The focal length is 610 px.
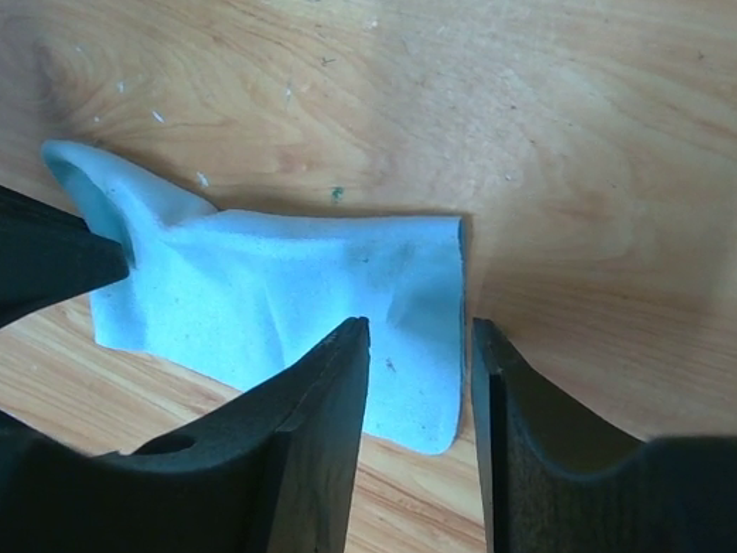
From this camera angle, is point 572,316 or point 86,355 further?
point 86,355

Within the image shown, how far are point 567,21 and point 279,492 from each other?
97mm

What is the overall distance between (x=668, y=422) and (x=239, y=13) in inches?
5.52

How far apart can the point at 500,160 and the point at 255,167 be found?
6.8 cm

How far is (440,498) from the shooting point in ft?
0.59

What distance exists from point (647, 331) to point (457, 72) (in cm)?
7.0

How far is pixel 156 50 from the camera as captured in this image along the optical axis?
0.17m

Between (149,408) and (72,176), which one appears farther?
(149,408)

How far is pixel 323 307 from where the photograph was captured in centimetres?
17.0

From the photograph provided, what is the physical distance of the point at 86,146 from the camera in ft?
0.63

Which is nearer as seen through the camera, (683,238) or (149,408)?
(683,238)

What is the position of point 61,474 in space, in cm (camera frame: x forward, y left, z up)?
(4.0, 1.8, -1.2)

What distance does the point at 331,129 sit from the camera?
0.15 metres

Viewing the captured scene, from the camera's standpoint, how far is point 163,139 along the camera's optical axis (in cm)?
17.8

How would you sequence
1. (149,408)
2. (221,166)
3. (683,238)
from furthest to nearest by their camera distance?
(149,408) → (221,166) → (683,238)

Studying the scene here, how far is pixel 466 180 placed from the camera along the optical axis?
13.6 centimetres

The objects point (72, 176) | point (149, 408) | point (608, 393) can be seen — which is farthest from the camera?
point (149, 408)

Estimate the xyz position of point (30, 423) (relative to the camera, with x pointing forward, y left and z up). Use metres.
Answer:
(0.287, 0.146, -0.064)

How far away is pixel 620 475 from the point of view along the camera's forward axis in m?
0.04

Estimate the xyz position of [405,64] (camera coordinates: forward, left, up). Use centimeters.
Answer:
(13.2, -0.8, 4.7)

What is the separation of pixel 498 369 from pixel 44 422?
242mm

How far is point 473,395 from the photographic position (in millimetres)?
148

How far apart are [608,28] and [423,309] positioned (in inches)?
3.07
